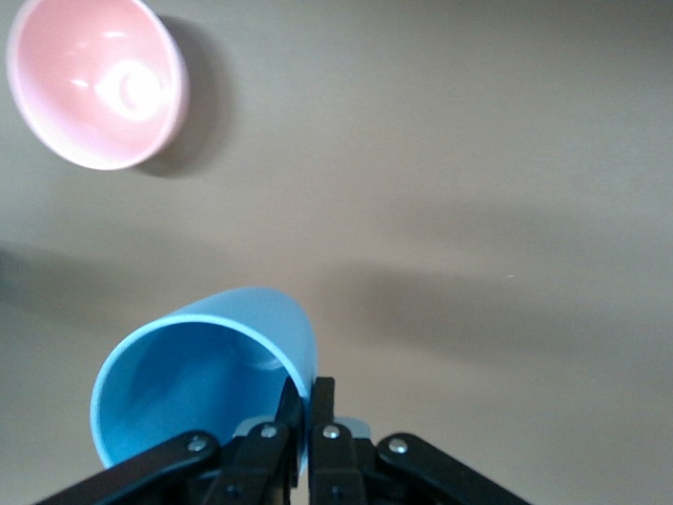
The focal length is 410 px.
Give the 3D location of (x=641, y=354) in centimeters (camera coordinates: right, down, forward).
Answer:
(28.4, 9.4, 37.7)

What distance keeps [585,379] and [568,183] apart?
19.1 cm

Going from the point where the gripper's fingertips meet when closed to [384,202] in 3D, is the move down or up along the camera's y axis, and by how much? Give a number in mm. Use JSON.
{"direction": "up", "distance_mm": 106}

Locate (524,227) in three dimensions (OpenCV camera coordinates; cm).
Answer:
(16.4, -2.3, 35.9)

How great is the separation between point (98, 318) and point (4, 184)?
0.520 ft

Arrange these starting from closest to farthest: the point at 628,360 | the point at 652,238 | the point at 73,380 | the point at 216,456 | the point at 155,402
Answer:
the point at 216,456 → the point at 155,402 → the point at 652,238 → the point at 628,360 → the point at 73,380

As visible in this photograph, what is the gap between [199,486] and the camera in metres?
0.105

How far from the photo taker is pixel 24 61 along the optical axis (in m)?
0.315

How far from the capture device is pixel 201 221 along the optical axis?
1.269 feet

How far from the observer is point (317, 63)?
0.341 metres

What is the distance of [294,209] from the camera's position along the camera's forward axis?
1.229ft

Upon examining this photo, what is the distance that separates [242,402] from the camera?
0.223 metres

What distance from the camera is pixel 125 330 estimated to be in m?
0.427

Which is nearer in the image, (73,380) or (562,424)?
(562,424)

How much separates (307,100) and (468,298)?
230 mm

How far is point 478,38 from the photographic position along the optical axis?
1.062 feet

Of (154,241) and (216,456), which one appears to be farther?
(154,241)

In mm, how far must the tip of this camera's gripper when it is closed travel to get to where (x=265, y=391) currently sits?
78

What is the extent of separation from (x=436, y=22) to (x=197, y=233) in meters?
0.279

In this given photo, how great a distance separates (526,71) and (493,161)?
7.4 cm

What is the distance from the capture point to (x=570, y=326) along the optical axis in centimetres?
37.7

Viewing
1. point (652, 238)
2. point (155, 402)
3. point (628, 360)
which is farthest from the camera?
point (628, 360)

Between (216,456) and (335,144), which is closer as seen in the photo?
(216,456)

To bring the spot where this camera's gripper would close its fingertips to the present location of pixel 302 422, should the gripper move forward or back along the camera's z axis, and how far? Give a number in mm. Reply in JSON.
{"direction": "back", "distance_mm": 24}

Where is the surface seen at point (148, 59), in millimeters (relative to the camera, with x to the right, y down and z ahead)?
(-159, -163, 337)

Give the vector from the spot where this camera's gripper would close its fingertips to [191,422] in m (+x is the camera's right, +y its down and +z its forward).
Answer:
(-0.059, 0.020, 0.028)

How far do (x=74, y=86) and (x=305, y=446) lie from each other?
0.360 meters
